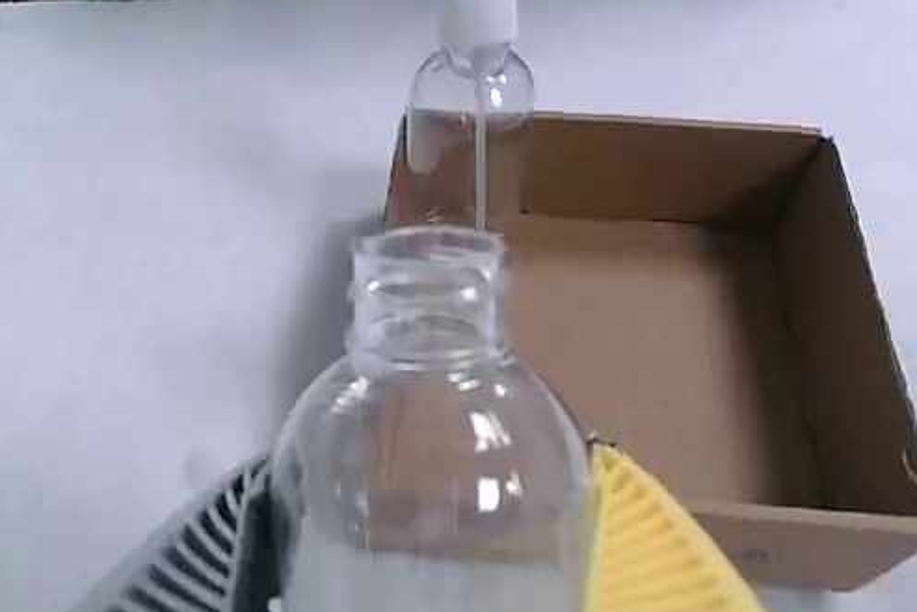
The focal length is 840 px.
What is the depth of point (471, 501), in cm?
10.1
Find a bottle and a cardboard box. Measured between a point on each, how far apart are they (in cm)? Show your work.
Bottle: at (428, 473), depth ≈ 10.2 cm
Cardboard box: at (696, 306), depth ≈ 34.2 cm
Difference in the image plane ≈ 12.3 cm
Depth difference = 34.2 - 10.2 = 24.0 cm
Distance = √(difference in the image plane² + depth difference²) = √(12.3² + 24.0²) = 27.0 cm
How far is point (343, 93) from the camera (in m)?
0.414
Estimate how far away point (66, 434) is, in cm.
29.9
